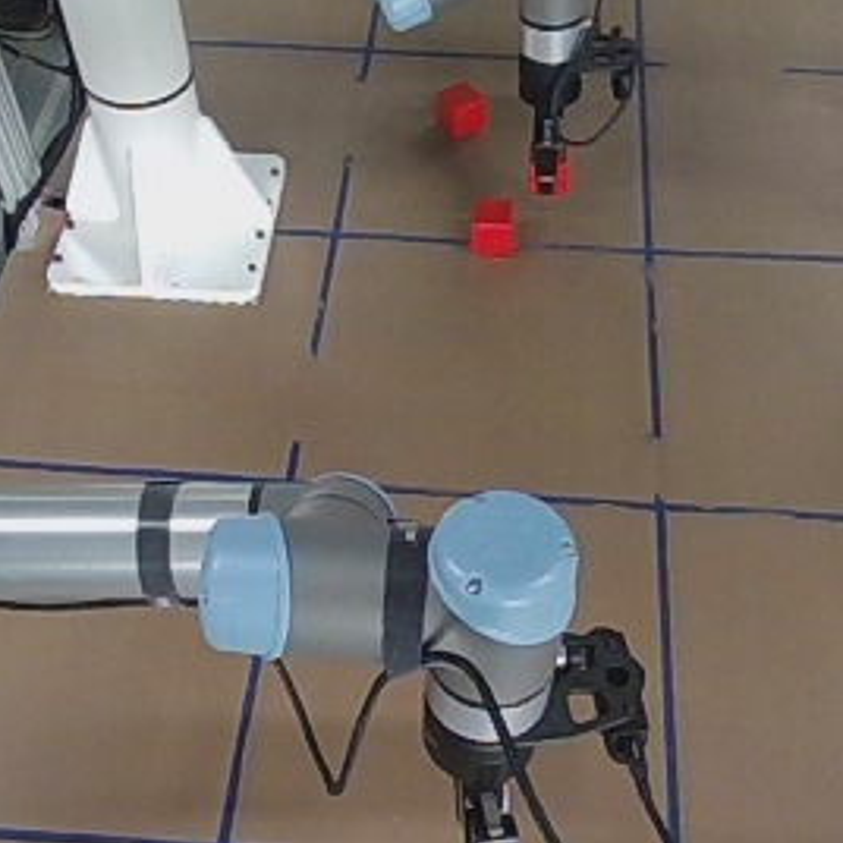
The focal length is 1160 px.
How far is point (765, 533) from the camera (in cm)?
122.1
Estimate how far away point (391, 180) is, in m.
1.549
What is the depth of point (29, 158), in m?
1.412
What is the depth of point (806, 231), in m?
1.494
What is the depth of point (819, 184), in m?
1.547
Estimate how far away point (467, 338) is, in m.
1.380
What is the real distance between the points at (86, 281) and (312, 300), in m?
0.278
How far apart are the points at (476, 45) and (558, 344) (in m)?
0.609
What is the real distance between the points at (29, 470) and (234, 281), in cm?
34.0
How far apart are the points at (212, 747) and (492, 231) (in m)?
0.722
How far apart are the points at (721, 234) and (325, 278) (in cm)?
51.0
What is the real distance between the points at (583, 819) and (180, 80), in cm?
89.2
